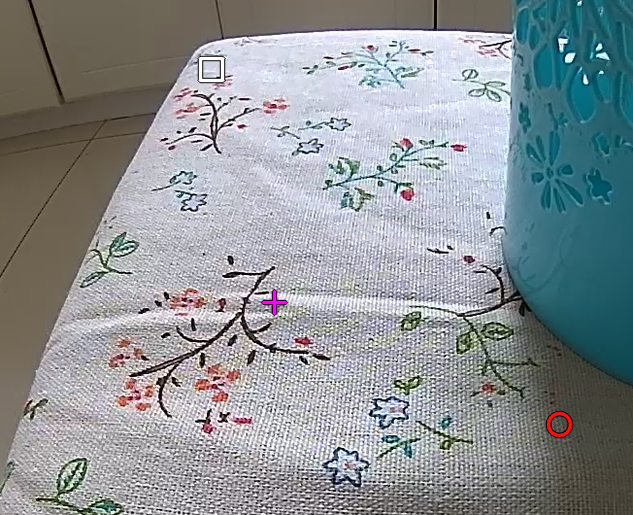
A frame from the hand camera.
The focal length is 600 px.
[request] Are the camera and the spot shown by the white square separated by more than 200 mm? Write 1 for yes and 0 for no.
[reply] 1
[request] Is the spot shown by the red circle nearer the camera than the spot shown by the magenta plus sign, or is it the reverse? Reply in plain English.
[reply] Depth-wise, of the spot shown by the red circle and the spot shown by the magenta plus sign, the nearer is the spot shown by the red circle.
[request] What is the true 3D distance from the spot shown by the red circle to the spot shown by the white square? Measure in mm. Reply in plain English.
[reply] The real-world distance between the spot shown by the red circle and the spot shown by the white square is approximately 236 mm.
